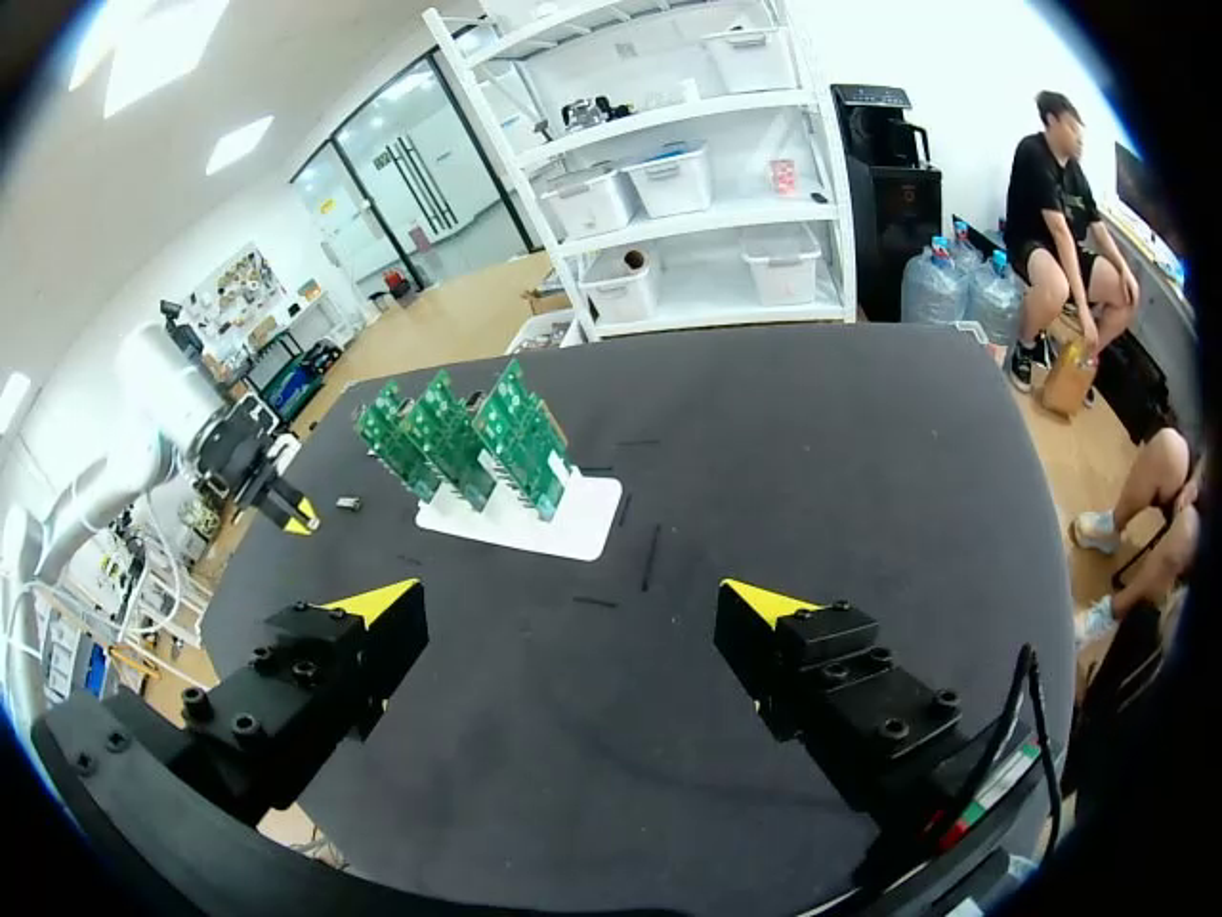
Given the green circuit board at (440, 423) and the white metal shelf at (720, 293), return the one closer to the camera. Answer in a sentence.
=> For the green circuit board at (440, 423) versus the white metal shelf at (720, 293), closer to the camera is the green circuit board.
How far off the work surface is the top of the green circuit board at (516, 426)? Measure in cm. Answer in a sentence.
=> The top of the green circuit board at (516, 426) is 13.4 cm above the work surface.
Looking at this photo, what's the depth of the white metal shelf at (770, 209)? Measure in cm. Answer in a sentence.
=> The white metal shelf at (770, 209) is at a depth of 108.8 cm.
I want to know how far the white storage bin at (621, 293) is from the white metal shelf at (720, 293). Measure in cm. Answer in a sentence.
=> The white storage bin at (621, 293) and the white metal shelf at (720, 293) are 41.5 cm apart.
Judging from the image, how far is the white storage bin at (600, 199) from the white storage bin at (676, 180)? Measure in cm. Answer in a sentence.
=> The real-world distance between the white storage bin at (600, 199) and the white storage bin at (676, 180) is approximately 28.4 cm.
